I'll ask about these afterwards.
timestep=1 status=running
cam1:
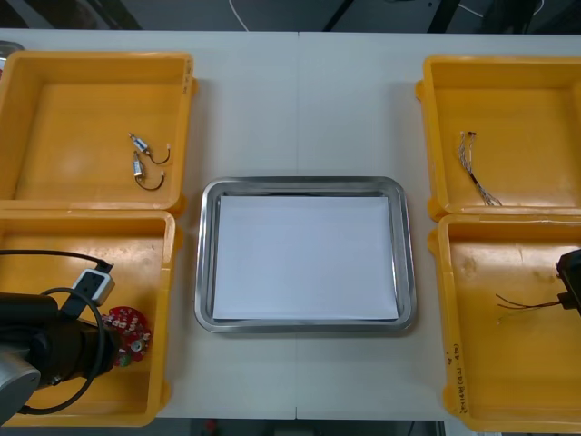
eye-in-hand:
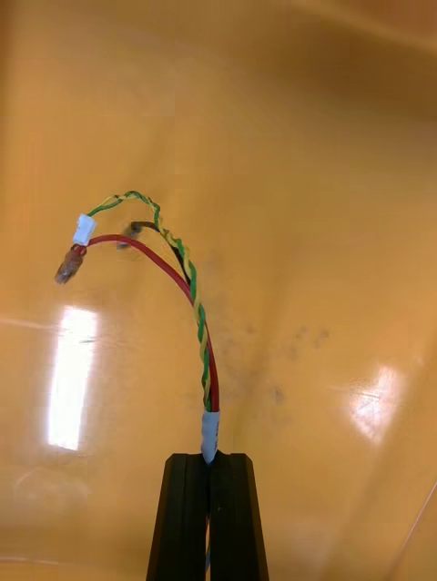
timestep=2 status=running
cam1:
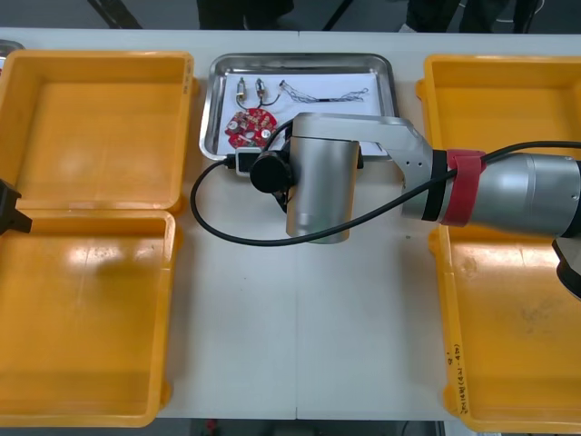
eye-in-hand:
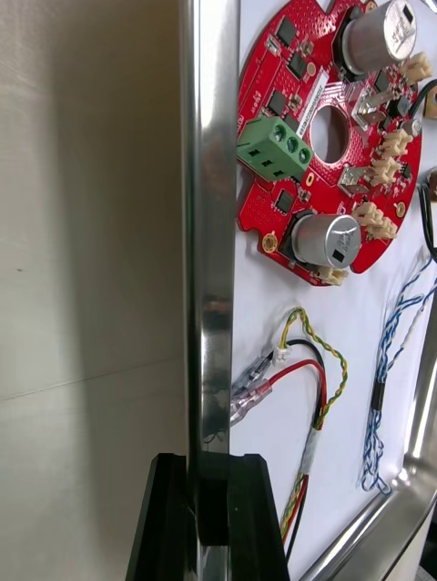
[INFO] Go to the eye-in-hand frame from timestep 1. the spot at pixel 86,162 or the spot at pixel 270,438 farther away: The spot at pixel 270,438.
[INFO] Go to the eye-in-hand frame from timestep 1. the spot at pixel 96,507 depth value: 7.8 inches.
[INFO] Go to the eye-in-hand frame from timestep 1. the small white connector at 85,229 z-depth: 6.0 inches.
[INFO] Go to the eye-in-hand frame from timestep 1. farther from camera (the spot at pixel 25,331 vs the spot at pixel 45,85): The spot at pixel 25,331.
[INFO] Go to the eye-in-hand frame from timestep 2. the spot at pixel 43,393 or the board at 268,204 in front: The spot at pixel 43,393.
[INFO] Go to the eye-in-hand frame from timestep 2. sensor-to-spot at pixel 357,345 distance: 9.1 inches.
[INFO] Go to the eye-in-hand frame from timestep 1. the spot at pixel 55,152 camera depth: 5.8 inches.
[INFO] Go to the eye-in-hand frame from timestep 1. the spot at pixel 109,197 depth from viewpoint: 6.0 inches.
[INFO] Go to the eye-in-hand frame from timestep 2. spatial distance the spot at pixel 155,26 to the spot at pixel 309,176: 3.2 inches.
